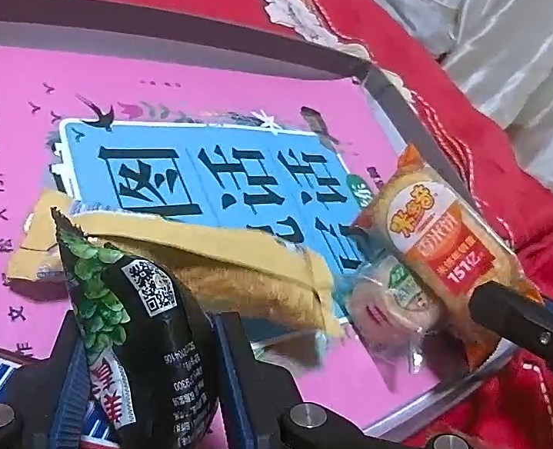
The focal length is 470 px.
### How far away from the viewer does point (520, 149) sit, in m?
approximately 1.507 metres

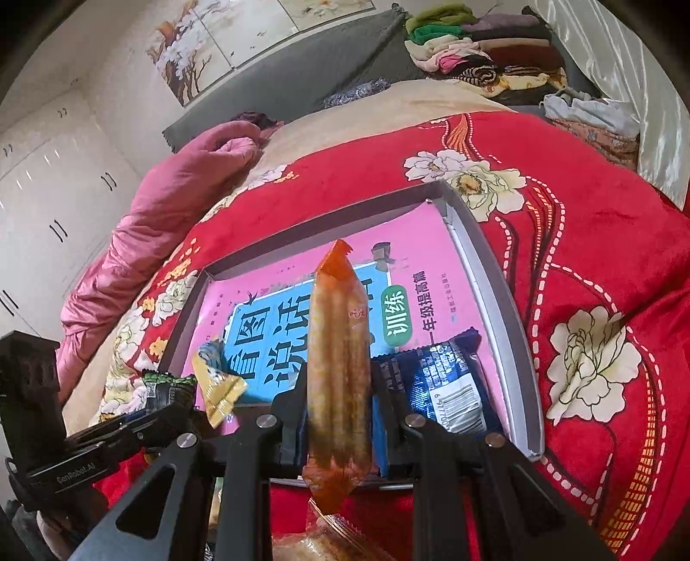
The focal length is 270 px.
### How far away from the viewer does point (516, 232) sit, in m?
approximately 0.165 metres

